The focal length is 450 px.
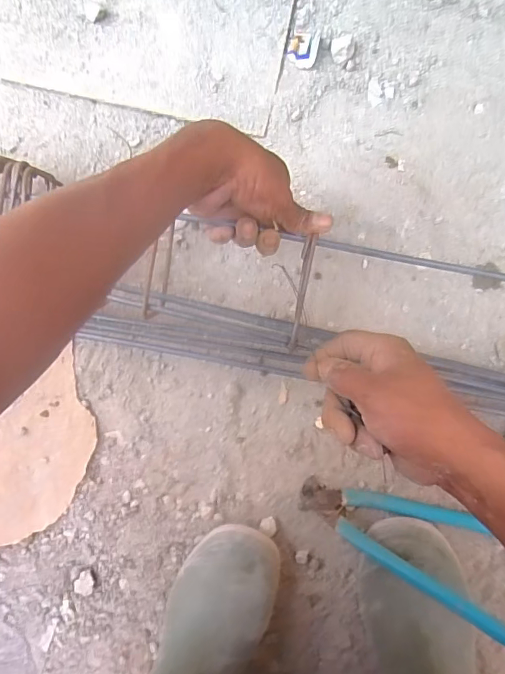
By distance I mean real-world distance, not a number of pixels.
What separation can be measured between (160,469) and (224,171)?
1.101ft

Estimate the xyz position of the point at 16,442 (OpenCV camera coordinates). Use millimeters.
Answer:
(-267, 119, 511)

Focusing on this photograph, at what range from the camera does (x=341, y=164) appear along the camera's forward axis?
46.3cm

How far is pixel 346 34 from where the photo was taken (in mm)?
457

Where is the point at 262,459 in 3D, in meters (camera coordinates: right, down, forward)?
(0.011, 0.133, 0.489)

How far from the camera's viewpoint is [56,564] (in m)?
0.512

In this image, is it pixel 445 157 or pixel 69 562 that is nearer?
pixel 445 157

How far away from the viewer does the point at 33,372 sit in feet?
0.784

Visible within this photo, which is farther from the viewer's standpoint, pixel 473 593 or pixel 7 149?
pixel 7 149

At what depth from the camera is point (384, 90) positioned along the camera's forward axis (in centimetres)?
45.7

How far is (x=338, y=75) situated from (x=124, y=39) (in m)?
0.222

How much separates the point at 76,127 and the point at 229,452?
39.0 cm

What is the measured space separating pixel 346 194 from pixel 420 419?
0.896 ft

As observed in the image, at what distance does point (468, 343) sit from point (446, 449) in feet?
0.721

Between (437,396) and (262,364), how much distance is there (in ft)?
0.775

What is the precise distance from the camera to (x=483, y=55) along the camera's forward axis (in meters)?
0.445

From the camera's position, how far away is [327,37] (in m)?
0.455

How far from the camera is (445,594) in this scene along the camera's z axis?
0.388 m

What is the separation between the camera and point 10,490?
509 mm

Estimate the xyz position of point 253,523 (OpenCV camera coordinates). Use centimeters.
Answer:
(0.1, 20.2, 48.8)
